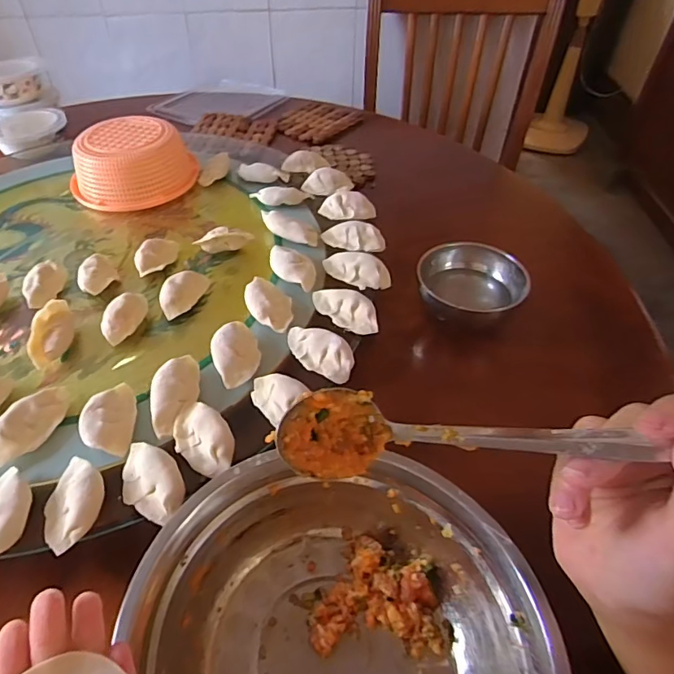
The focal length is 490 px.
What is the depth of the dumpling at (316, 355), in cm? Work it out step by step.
Edge pixels: (287, 334), (354, 365)
Actual size ≈ 6.6 cm
Size in pixels = √((354 − 287)² + (365 − 334)²) = 74 px
Distance from the camera = focal length × actual size / size in pixels = 490 × 6.6 / 74 = 43.7 cm
